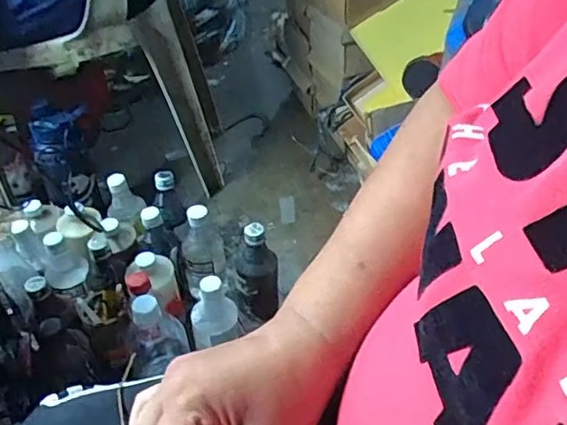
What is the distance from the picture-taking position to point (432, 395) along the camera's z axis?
20.5 cm

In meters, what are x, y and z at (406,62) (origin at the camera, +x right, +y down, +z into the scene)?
(0.238, -0.290, 1.059)

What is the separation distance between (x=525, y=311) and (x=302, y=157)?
1067 mm

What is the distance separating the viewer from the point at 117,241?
2.893ft

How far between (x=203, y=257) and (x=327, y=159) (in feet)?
1.424

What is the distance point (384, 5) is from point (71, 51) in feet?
1.869

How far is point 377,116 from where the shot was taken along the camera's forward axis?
94.2cm

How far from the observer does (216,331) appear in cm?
76.6

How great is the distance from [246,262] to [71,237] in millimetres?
306

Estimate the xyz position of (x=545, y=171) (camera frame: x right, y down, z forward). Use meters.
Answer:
(0.083, -0.013, 0.174)

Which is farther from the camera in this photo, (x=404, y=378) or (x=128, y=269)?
(x=128, y=269)

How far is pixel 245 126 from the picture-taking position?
4.398ft

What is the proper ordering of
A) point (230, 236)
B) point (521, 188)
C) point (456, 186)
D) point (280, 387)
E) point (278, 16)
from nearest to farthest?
point (521, 188)
point (456, 186)
point (280, 387)
point (230, 236)
point (278, 16)

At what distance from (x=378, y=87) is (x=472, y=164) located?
0.903 meters

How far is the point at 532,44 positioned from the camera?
10.26 inches

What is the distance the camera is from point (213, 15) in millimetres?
1588

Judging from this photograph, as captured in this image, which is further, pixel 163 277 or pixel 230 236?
pixel 230 236

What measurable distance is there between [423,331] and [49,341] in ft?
2.123

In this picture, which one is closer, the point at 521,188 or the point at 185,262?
the point at 521,188

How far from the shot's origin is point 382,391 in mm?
239

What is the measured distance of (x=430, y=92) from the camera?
362 millimetres

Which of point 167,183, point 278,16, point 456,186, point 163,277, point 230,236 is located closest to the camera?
point 456,186

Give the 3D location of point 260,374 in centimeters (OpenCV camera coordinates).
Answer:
(-1.1, 7.9, 26.5)
